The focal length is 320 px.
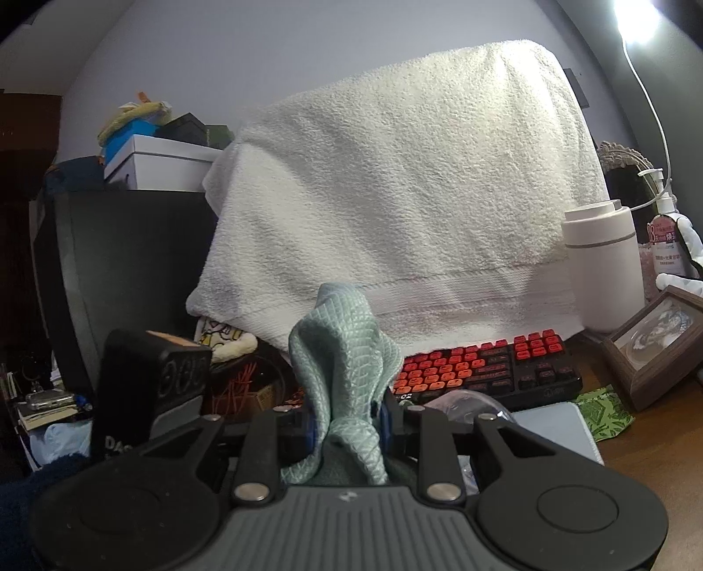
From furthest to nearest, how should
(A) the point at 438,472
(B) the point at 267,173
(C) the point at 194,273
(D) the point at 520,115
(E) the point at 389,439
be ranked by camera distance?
(C) the point at 194,273 > (B) the point at 267,173 > (D) the point at 520,115 > (E) the point at 389,439 > (A) the point at 438,472

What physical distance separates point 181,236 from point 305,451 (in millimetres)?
486

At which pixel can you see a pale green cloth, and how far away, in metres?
[346,364], 0.112 metres

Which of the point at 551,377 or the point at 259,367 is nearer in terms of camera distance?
the point at 551,377

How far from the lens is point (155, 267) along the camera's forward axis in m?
0.420

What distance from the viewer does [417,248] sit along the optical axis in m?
0.381

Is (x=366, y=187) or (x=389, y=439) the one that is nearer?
(x=389, y=439)

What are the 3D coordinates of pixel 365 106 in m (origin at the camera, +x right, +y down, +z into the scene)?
(0.022, -0.271, 0.351)

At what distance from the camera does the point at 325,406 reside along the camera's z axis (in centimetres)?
11.0

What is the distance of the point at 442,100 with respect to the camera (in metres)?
0.329

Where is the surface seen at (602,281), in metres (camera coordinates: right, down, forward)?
(0.254, -0.039, 0.254)

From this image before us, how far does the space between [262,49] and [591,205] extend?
29.51 inches

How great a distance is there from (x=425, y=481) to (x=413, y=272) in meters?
0.345

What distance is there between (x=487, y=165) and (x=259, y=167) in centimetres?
29.9

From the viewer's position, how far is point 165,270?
437mm

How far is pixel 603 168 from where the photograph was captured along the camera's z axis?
331mm

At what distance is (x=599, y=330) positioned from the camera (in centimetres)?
27.6

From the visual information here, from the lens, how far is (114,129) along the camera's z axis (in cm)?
41.9
